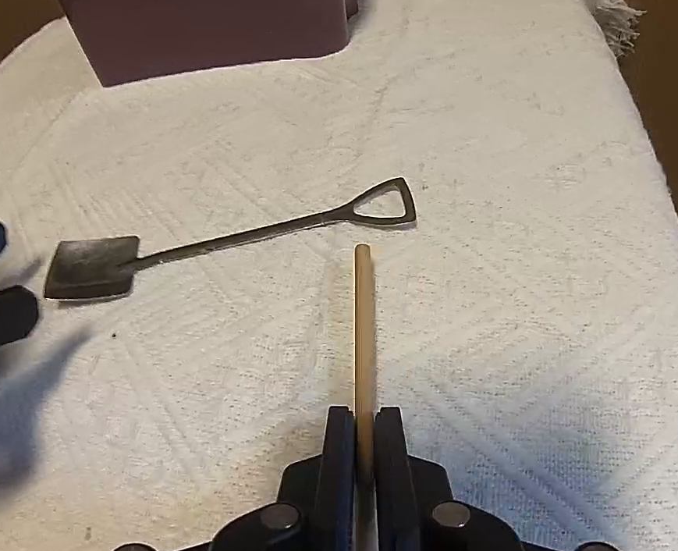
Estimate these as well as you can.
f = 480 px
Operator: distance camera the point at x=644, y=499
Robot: 4.0 inches
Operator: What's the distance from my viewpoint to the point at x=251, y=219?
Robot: 7.3 inches
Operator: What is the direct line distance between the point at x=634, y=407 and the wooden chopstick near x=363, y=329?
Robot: 3.4 inches
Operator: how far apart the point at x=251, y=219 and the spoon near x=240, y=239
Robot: 0.4 inches
